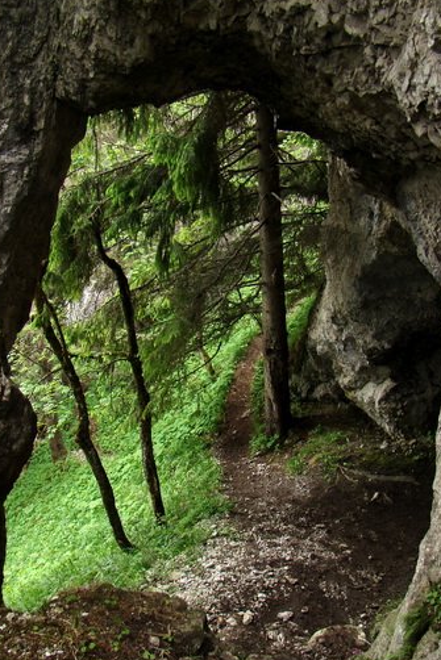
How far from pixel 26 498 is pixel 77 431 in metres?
9.70

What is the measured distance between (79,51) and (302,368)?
8.13m

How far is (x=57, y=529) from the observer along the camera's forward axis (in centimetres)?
1338

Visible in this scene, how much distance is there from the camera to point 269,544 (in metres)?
7.53

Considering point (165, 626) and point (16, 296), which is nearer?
point (165, 626)

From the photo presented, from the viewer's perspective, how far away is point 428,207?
18.3 feet

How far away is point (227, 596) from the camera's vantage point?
21.1 ft

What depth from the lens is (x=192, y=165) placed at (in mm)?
7977

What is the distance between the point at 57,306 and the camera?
9486 mm

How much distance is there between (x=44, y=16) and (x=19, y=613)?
5348 millimetres

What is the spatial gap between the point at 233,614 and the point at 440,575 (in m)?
2.56

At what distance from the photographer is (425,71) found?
164 inches

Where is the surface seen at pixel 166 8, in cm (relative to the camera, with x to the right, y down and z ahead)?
(-51, -307, 530)

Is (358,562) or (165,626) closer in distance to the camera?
(165,626)

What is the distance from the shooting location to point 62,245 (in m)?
9.24

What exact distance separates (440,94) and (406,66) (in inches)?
17.1

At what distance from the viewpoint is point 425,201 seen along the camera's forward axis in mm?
5615

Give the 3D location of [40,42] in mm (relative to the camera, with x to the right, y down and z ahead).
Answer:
(-1729, -2758, 5344)

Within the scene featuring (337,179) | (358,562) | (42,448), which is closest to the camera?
(358,562)

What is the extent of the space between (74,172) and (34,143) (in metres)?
4.58

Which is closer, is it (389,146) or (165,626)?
(165,626)

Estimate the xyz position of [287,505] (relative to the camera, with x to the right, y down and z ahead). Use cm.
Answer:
(105, 275, 861)

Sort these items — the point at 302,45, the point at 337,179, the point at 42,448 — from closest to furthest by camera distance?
the point at 302,45
the point at 337,179
the point at 42,448
